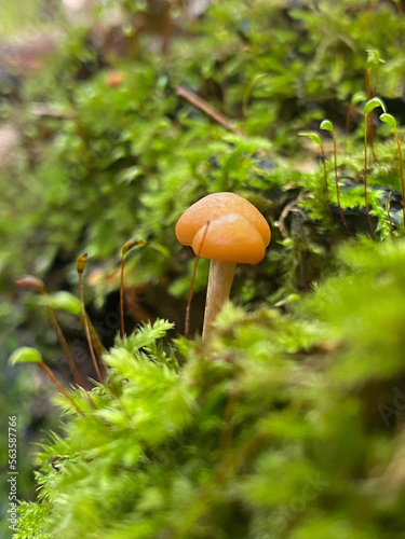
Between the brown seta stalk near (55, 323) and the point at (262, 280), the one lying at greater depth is the point at (262, 280).
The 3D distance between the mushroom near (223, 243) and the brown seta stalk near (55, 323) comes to 21 mm.
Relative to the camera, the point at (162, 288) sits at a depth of 108 mm.
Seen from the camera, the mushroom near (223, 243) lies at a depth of 64 mm.
